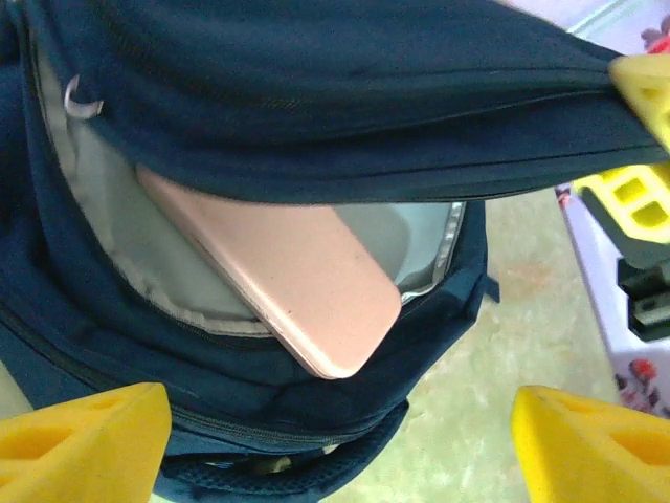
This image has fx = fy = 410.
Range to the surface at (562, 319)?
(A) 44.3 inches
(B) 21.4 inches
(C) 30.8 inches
(B) 21.4 inches

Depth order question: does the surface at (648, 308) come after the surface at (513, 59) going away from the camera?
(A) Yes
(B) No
(A) Yes

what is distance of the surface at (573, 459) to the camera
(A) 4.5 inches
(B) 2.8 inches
(B) 2.8 inches

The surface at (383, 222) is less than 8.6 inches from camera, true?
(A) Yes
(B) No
(B) No

